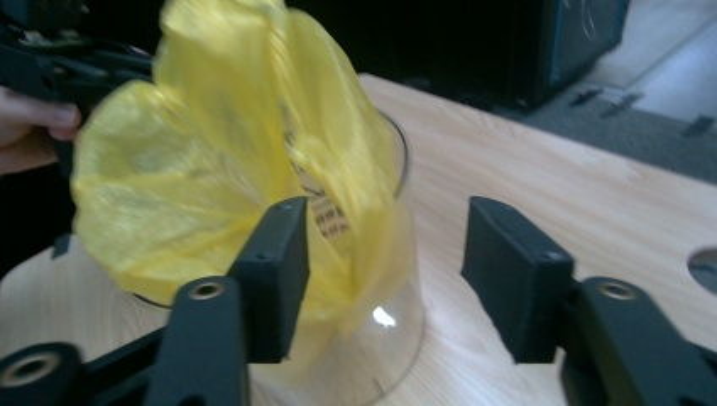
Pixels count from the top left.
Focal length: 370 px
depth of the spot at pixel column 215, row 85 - 14.8cm
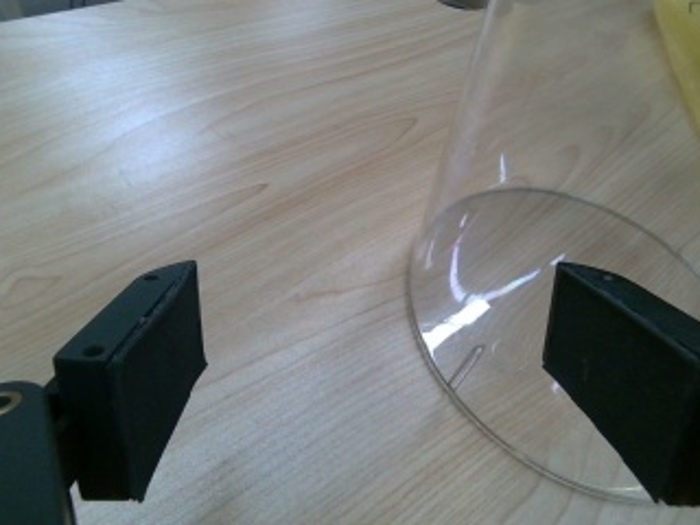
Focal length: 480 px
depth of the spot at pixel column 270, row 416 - 15.0cm
